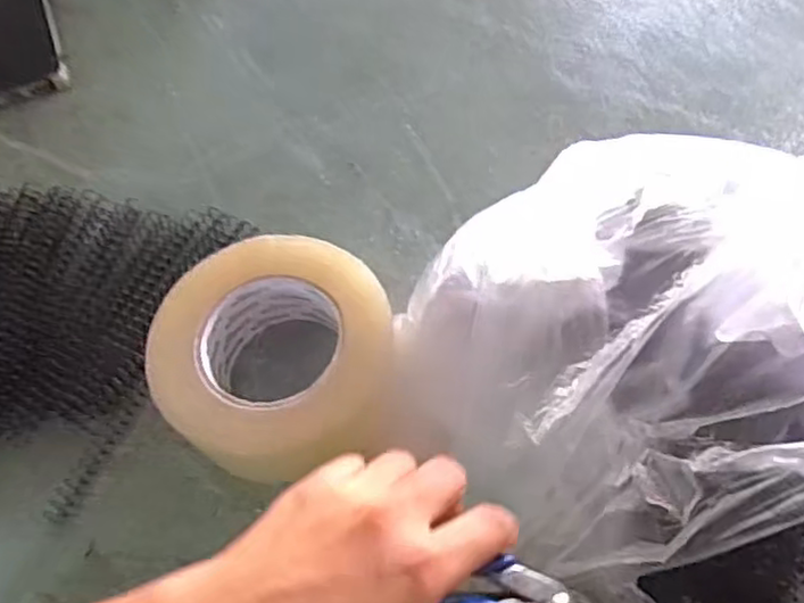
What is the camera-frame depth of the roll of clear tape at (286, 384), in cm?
43.1
